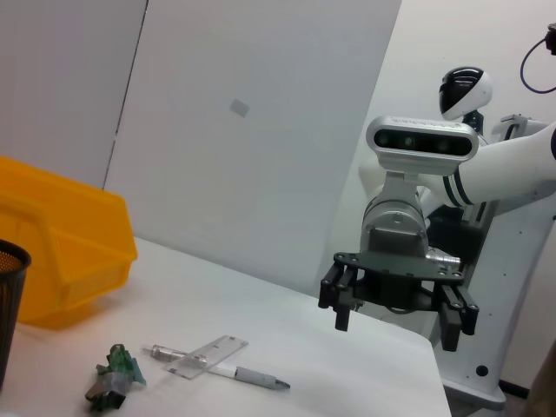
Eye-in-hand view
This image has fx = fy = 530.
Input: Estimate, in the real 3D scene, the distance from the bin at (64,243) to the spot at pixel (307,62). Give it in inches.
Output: 18.4 in.
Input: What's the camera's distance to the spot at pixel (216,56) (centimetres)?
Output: 87.1 cm.
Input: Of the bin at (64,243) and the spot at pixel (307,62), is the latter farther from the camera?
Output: Yes.
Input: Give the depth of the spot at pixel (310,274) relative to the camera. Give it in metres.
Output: 0.889 m.
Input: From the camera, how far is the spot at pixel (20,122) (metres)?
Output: 0.686 m.
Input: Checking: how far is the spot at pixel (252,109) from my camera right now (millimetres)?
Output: 873 mm.
